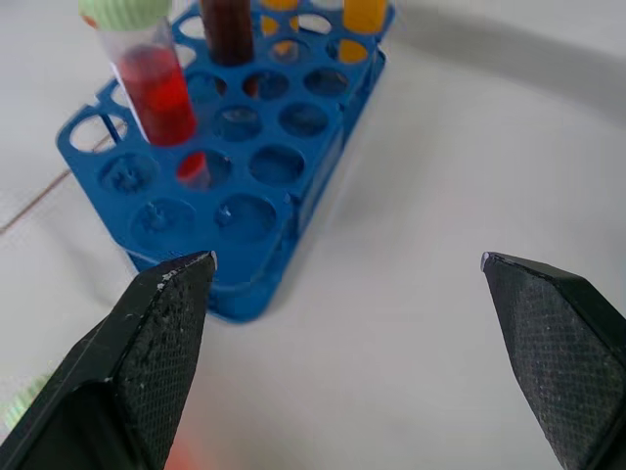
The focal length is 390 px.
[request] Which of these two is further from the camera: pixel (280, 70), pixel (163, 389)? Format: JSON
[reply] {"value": "pixel (280, 70)"}
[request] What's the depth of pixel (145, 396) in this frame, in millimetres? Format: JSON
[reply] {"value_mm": 62}
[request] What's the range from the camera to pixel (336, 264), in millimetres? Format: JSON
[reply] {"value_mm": 216}
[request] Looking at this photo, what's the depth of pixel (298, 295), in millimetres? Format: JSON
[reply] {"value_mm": 206}
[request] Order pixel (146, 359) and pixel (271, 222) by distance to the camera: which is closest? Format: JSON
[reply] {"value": "pixel (146, 359)"}
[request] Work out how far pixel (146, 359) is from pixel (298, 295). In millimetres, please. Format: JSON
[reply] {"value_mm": 145}
